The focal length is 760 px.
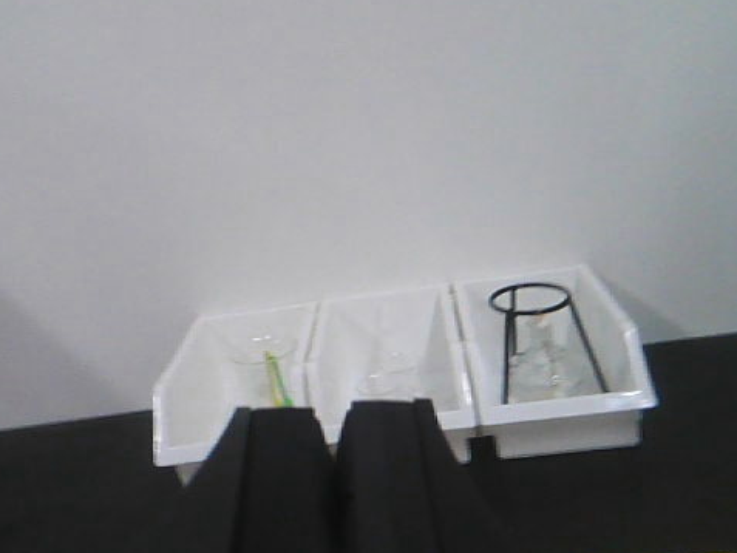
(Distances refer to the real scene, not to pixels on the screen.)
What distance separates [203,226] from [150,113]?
0.141m

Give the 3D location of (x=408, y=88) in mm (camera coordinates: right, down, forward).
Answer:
(44, -204, 827)

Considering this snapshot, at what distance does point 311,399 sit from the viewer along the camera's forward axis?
0.731 m

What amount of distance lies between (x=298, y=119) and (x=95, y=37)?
237 mm

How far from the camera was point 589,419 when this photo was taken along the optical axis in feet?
2.349

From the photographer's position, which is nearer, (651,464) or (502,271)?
(651,464)

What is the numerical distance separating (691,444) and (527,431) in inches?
5.88

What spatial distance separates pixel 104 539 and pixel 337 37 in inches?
22.04

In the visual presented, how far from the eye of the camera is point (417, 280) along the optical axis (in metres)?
0.904

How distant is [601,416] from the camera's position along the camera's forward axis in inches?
27.97

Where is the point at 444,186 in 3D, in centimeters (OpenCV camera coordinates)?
(8.6, -10.2, 86.4)

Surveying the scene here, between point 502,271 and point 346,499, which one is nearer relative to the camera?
point 346,499

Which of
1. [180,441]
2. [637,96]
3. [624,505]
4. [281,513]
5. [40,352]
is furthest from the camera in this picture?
[40,352]

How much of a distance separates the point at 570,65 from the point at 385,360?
0.392m

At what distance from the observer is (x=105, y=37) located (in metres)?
0.811

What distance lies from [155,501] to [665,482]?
1.586 feet

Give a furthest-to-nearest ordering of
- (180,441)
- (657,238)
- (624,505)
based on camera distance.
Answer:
(657,238), (180,441), (624,505)

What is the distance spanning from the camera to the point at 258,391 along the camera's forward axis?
2.757 ft

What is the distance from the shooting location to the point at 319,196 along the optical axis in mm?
870

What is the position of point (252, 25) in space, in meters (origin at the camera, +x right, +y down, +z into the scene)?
(-0.124, -0.268, 0.805)

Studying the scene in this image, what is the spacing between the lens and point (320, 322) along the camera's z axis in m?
0.852

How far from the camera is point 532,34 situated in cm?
80.6

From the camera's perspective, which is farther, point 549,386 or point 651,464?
point 549,386
